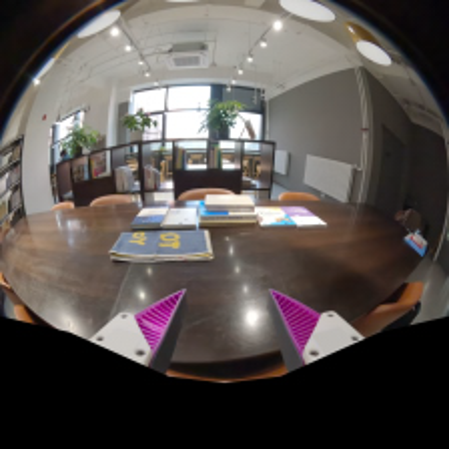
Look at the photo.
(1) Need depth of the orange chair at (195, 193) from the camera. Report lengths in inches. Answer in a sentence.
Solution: The estimated depth of the orange chair at (195, 193) from the camera is 46.2 inches.
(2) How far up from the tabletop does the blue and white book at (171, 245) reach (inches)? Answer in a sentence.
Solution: As it sits, the blue and white book at (171, 245) is 1.0 inches tall.
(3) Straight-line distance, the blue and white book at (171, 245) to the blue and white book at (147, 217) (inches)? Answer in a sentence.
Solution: In the real scene, the blue and white book at (171, 245) and the blue and white book at (147, 217) are separated by 10.6 inches, point to point.
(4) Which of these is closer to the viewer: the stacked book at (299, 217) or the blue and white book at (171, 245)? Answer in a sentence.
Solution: Between the stacked book at (299, 217) and the blue and white book at (171, 245), the lens is nearest to the blue and white book.
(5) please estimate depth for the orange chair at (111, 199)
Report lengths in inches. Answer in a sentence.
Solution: From the lens, the orange chair at (111, 199) is about 42.5 inches away.
